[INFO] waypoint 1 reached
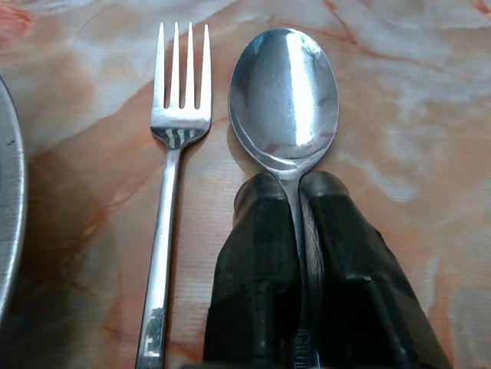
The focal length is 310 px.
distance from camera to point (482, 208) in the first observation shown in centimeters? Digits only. 11.3
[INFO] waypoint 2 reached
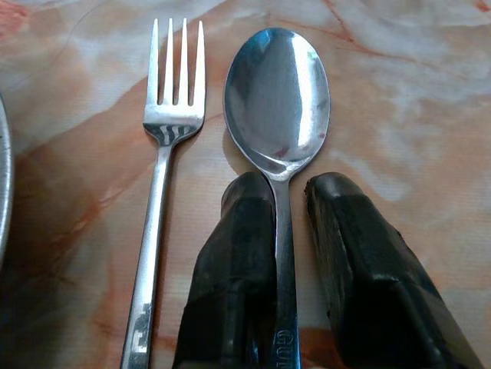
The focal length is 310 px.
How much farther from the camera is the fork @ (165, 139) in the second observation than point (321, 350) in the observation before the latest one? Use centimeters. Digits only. 3.7
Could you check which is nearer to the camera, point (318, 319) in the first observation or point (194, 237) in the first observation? point (318, 319) in the first observation
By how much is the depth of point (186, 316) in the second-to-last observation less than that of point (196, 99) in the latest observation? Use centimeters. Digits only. 3.7
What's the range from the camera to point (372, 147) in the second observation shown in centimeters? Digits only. 12.2
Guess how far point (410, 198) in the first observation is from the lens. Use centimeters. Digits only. 11.3
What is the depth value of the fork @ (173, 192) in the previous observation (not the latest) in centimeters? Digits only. 10.3
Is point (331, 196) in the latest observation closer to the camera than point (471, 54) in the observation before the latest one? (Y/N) Y
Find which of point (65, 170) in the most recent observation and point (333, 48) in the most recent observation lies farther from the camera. point (333, 48) in the most recent observation
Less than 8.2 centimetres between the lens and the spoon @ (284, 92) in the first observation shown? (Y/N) N
